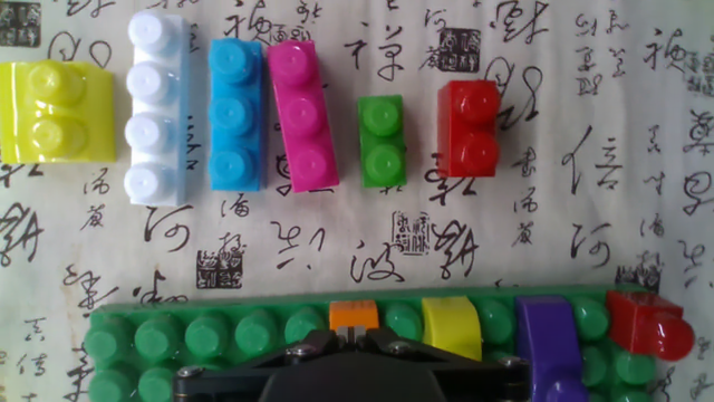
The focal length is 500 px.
**How far should the jaws open to grab the green block seen at x=383, y=149? I need it in inches.**
Around 1.1 in, I'd say.

**Looking at the picture, what's the actual width of the pink brick seen at x=293, y=66? I need it in inches.**
That'd be about 1.1 in.

**What is the real-world size of the pink brick seen at x=293, y=66 at its longest? I need it in inches.**
around 3.5 in

**Depth reading at the orange brick seen at x=350, y=313? I need it in inches.**
12.7 in, roughly.

**Can you estimate how long the green block seen at x=383, y=149 is? I need it in inches.**
Somewhere around 2.3 in.

**For the log: distance between the blue brick seen at x=237, y=113 and the pink brick seen at x=293, y=66? I need it in inches.**
About 1.7 in.

